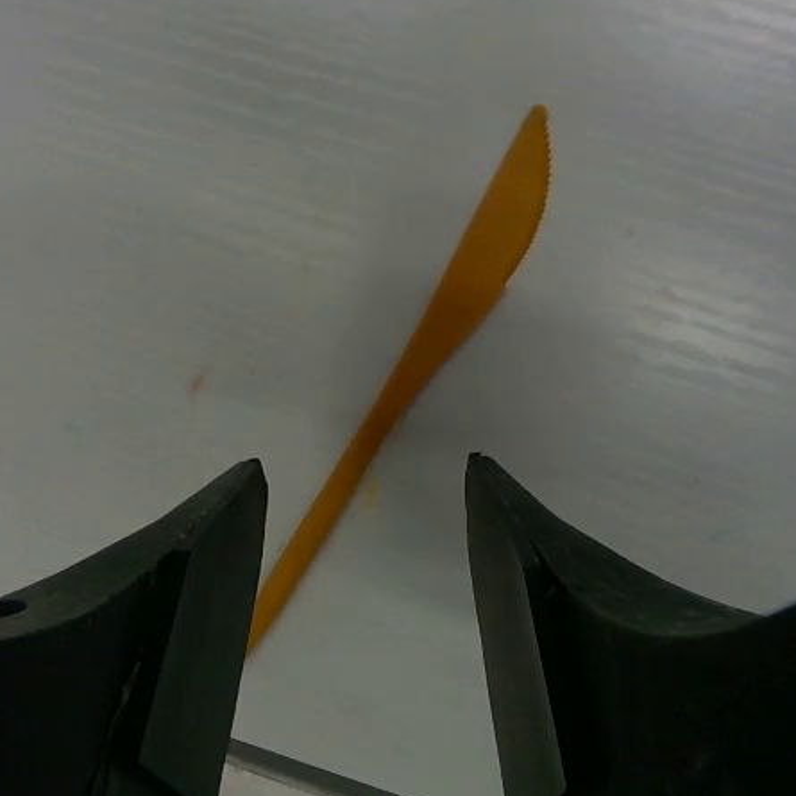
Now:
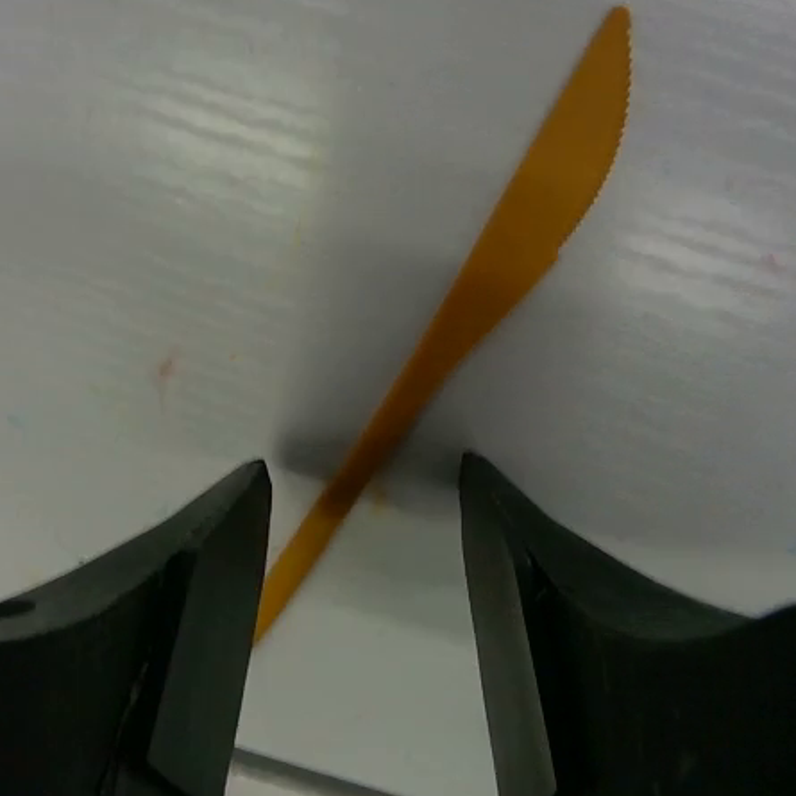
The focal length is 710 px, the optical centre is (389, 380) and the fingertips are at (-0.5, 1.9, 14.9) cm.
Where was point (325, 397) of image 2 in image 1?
[329, 404]
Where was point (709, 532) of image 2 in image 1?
[647, 522]
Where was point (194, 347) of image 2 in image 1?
[220, 364]
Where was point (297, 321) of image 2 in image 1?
[307, 340]
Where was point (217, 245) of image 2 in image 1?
[243, 278]
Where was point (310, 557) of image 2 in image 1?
[311, 551]
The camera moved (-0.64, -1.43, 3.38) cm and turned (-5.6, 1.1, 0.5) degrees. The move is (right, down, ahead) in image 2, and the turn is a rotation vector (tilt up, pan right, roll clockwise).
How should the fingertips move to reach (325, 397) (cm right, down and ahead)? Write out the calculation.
Same point in image 1: (329, 404)
Lens distortion: small
Without the rotation = (329, 404) rotated by (5.6, -1.1, -0.5) degrees = (315, 335)
Parallax in y = 335 - 397 = -62 px
Pixels from centre = 335 - 380 = -45 px
Depth = (focal length * move down - pixels from centre * move ahead) / parallax = (710 * (-1.43) - (-45) * 3.38) / (-62) = (-1015.3 - (-152.1)) / (-62) = -863.2 / (-62) = 13.9 cm
Right of the camera = (x - centre x) * depth / focal length = (325 - 389) * 13.9 / 710 = -1.3 cm
Down from the camera = (y - centre y) * depth / focal length = (397 - 380) * 13.9 / 710 = 0.3 cm
Offset = (right, down, depth) - fingertips = (-1.3, 0.3, 13.9) - (-0.5, 1.9, 14.9) = (-0.8, -1.6, -1.0) cm
Between the fingers? maybe
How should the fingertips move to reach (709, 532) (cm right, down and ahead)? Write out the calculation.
Same point in image 1: (647, 522)
Lens distortion: small
Without the rotation = (647, 522) rotated by (5.6, -1.1, -0.5) degrees = (629, 448)
Parallax in y = 448 - 532 = -84 px
Pixels from centre = 448 - 380 = 68 px
Depth = (focal length * move down - pixels from centre * move ahead) / parallax = (710 * (-1.43) - 68 * 3.38) / (-84) = (-1015.3 - 229.84) / (-84) = -1245.14 / (-84) = 14.8 cm
Right of the camera = (x - centre x) * depth / focal length = (709 - 389) * 14.8 / 710 = 6.7 cm
Down from the camera = (y - centre y) * depth / focal length = (532 - 380) * 14.8 / 710 = 3.2 cm
Offset = (right, down, depth) - fingertips = (6.7, 3.2, 14.8) - (-0.5, 1.9, 14.9) = (7.2, 1.3, -0.1) cm
Between the fingers? no
